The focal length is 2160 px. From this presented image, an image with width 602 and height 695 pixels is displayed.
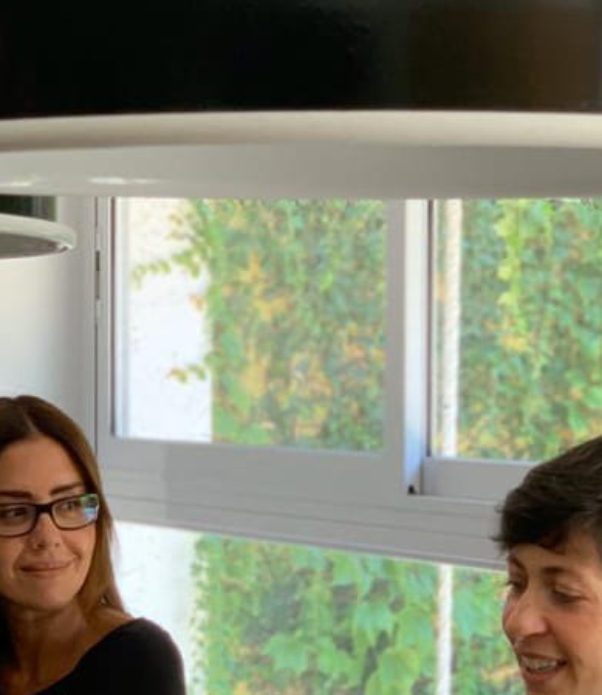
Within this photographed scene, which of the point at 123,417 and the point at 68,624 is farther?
the point at 123,417

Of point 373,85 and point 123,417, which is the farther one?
point 123,417

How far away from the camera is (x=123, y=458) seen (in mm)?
4722

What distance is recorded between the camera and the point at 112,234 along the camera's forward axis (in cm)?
480

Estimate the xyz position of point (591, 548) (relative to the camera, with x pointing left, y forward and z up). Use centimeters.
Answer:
(-28, 207, -19)

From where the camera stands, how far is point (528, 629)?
2.07m

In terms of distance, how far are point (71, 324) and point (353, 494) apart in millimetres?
1093

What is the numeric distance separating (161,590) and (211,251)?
0.77 metres

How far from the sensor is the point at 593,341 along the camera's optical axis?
11.4 feet

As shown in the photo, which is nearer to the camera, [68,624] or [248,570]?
[68,624]

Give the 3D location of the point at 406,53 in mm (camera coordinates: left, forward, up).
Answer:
(-31, 647, 87)

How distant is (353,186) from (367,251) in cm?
305

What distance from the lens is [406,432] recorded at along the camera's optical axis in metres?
3.90

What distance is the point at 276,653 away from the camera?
4352 mm

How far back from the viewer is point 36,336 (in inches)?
189

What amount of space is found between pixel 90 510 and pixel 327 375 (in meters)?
1.51

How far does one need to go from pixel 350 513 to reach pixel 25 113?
11.1 ft

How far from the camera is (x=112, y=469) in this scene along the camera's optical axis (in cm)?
475

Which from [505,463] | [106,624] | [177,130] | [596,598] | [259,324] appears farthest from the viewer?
[259,324]

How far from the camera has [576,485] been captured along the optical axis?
208 centimetres

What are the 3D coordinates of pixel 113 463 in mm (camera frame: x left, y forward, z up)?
(410, 4742, -254)

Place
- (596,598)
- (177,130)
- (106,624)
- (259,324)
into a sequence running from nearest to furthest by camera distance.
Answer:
1. (177,130)
2. (596,598)
3. (106,624)
4. (259,324)

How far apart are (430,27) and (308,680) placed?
3.68 meters
